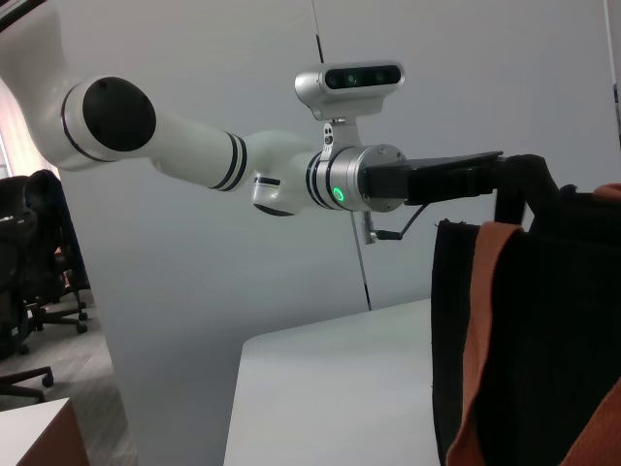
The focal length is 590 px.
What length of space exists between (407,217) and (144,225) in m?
0.384

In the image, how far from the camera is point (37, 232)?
3036mm

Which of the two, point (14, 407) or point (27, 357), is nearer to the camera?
point (14, 407)

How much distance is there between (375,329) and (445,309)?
420 millimetres

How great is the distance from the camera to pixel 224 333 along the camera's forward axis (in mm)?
887

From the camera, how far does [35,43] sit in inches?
17.64

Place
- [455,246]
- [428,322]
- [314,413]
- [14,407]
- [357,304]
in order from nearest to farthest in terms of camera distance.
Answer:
1. [455,246]
2. [314,413]
3. [428,322]
4. [357,304]
5. [14,407]

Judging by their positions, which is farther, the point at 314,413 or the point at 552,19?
the point at 552,19

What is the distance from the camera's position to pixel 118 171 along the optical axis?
2.736 ft

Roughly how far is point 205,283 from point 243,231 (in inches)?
3.83

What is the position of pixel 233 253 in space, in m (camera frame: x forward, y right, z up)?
(0.866, -0.124, -0.029)

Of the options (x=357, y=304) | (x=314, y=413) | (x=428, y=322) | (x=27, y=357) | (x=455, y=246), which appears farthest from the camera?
(x=27, y=357)

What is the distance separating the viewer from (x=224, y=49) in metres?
0.809

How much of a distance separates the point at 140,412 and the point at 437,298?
0.666 meters

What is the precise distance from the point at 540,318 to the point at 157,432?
74.3 centimetres

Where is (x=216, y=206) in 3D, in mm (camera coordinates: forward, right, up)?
(851, -145, 41)

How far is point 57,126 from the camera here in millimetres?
457

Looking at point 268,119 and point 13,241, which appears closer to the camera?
point 268,119

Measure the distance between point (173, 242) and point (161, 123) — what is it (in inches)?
15.60

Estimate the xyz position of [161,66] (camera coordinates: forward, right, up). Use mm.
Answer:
(808, -212, 230)

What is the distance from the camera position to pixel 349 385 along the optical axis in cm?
64.2

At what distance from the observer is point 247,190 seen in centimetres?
85.0

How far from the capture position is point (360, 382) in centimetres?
64.8
